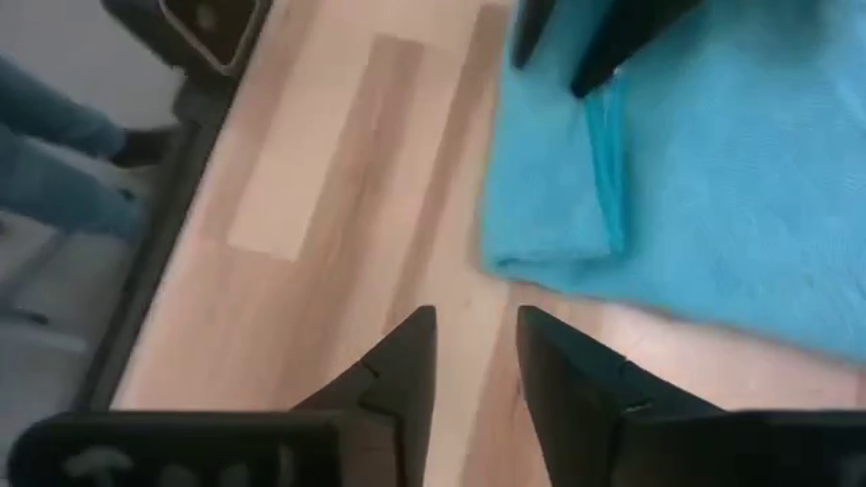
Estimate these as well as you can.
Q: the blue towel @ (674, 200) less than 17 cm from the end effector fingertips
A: Yes.
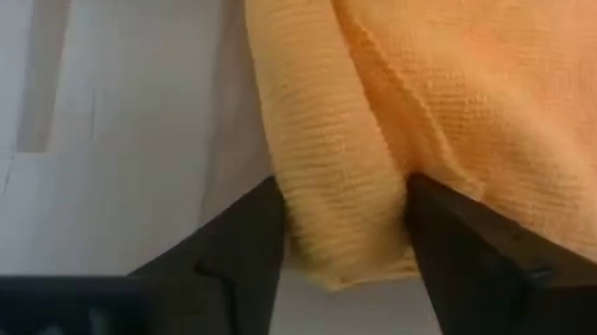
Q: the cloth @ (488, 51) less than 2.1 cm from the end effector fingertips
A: No.
